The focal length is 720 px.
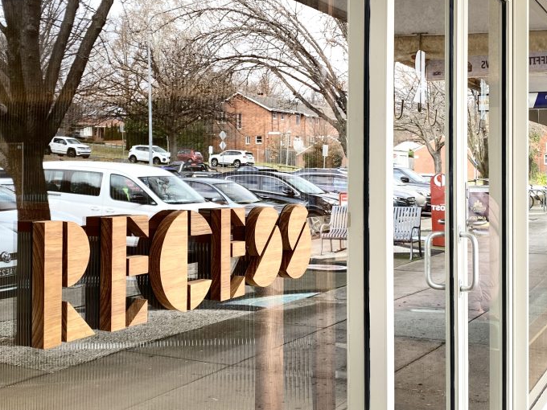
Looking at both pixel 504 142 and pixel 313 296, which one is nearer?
pixel 313 296

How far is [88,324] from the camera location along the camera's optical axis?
4.96 feet

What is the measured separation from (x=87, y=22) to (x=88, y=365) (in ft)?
2.55

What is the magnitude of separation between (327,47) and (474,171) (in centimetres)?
86

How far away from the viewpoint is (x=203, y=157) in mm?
1745

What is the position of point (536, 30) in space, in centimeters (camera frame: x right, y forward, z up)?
(125, 342, 83)

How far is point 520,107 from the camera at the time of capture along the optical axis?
10.1 ft

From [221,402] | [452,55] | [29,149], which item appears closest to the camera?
[29,149]

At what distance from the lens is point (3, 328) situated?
1.57 metres

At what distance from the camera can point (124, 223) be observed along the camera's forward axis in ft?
5.08

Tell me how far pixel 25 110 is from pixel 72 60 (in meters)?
0.16

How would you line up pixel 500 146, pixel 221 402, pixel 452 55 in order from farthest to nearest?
pixel 500 146
pixel 452 55
pixel 221 402

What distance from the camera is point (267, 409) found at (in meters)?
2.01

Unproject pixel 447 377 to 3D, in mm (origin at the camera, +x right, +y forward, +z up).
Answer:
(549, 2319, -543)

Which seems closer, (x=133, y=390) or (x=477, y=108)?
(x=133, y=390)

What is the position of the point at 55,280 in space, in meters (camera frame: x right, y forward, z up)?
(-0.44, 1.48, -0.15)

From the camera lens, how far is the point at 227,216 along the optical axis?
1.83 m

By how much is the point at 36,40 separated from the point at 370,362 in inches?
42.8

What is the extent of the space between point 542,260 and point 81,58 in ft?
9.18

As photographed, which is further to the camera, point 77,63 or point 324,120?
point 324,120

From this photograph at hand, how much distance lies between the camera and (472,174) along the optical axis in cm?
252

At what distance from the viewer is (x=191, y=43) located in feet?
5.73

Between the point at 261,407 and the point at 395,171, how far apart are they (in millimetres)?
742
